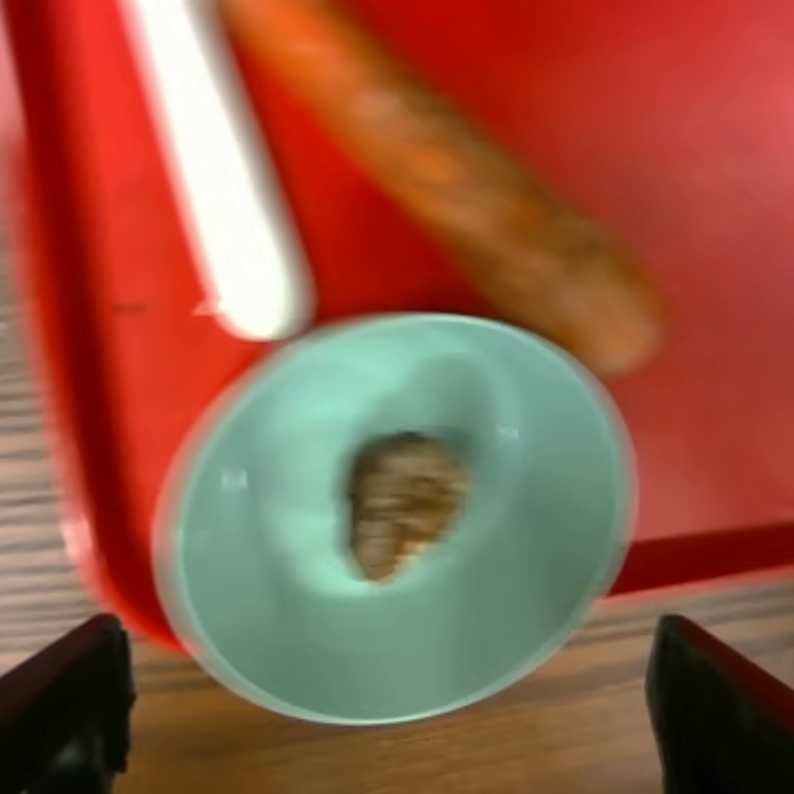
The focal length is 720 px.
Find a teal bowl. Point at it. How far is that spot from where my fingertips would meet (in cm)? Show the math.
Where the fingertips would meet: pixel (388, 652), depth ≈ 9.5 cm
Teal bowl: pixel (517, 541), depth ≈ 22.8 cm
Forward = object depth − fingertip depth = 22.8 − 9.5 = 13.3 cm
Right of the fingertips ≈ 4.0 cm
Down from the fingertips ≈ 1.2 cm
Straight-line distance = √(forward² + right² + down²) = √(13.3² + 4.0² + 1.2²) = 13.9 cm
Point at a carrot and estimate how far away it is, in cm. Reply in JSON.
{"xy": [440, 177], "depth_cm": 17.1}
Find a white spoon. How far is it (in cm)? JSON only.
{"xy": [219, 166], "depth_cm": 17.3}
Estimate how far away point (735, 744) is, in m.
0.072
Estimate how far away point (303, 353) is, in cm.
19.9
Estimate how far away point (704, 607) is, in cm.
28.6
